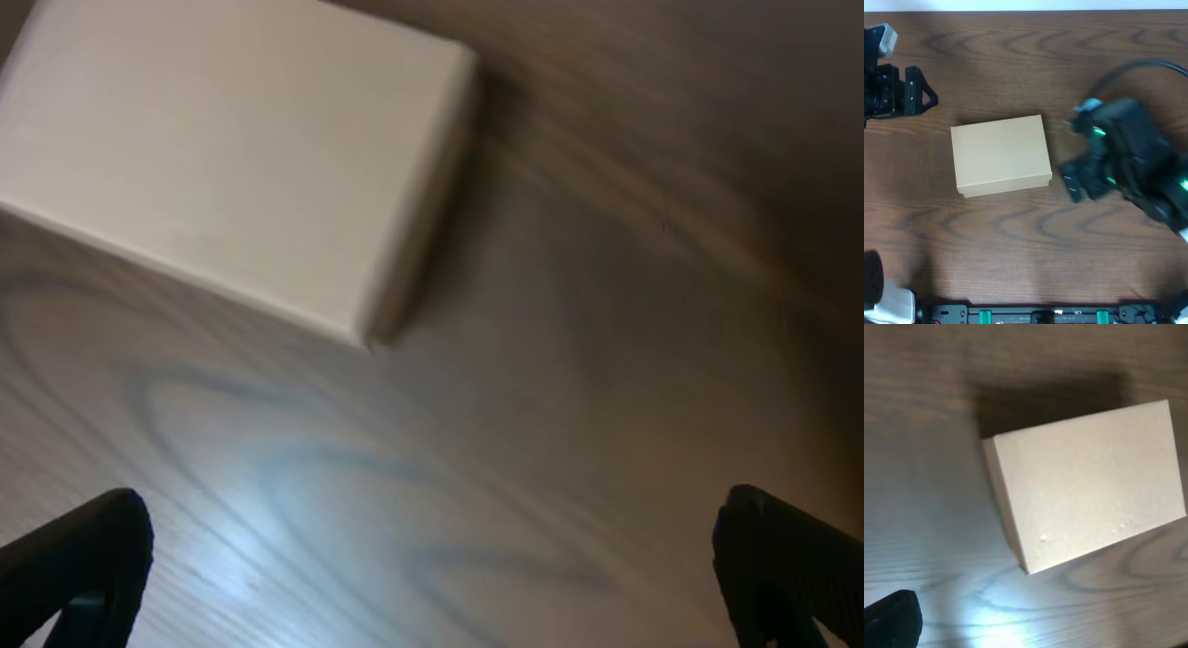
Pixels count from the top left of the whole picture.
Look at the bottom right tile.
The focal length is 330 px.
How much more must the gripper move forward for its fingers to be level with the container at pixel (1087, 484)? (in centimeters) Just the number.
22.9
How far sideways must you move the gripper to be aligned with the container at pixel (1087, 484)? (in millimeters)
right 19
